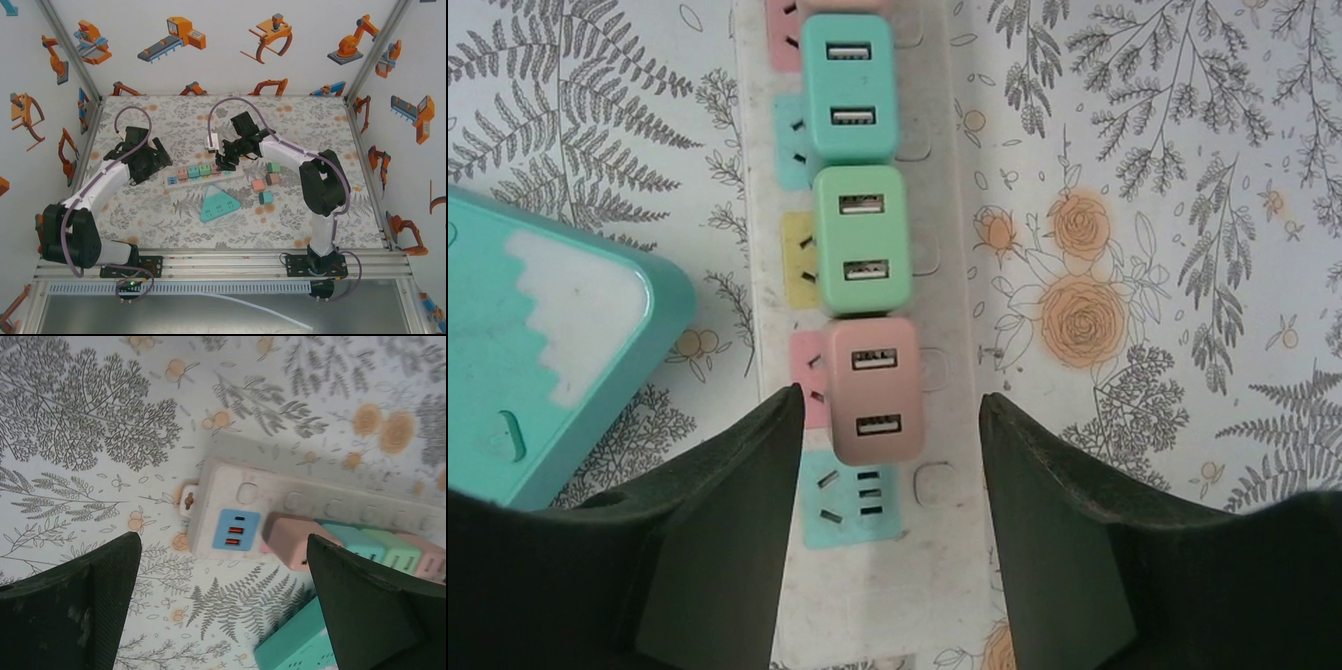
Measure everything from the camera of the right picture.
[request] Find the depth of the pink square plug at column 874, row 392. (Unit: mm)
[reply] 149 mm
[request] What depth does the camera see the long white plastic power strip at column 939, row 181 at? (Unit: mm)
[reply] 201 mm
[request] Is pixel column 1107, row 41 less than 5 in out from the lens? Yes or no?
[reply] no
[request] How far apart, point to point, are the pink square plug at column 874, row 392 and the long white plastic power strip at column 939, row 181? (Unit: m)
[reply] 0.090 m
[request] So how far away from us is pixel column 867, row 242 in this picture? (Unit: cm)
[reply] 15.0 cm
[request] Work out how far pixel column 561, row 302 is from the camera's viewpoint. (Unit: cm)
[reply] 16.6 cm
